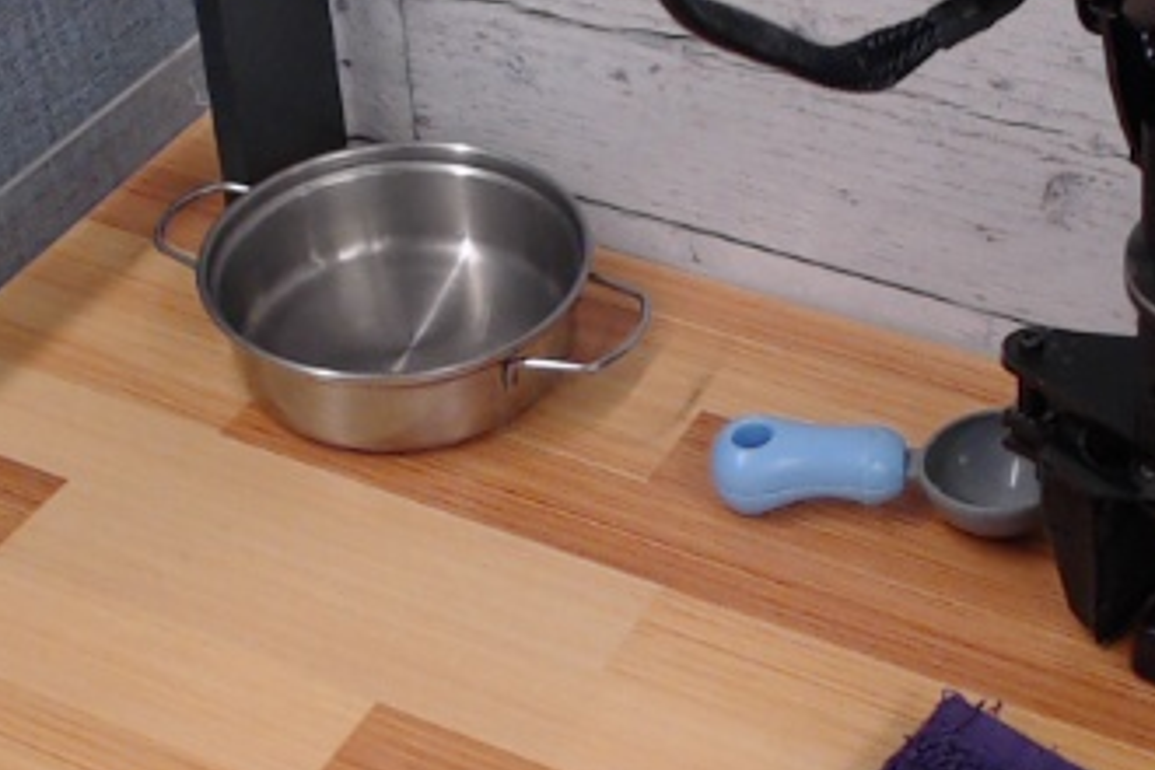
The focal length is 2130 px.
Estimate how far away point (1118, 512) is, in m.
0.439
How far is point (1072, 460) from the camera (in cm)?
43.8
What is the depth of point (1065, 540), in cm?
45.1
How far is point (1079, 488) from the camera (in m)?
0.436
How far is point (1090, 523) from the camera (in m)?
0.441
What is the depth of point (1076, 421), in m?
0.439
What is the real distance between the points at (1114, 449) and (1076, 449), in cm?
0.8
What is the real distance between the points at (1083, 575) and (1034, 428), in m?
0.034
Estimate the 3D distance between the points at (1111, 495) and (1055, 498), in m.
0.012
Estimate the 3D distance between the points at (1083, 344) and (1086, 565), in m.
0.047
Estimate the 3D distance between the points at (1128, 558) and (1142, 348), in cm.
7.1
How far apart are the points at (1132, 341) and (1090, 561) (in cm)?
4.7
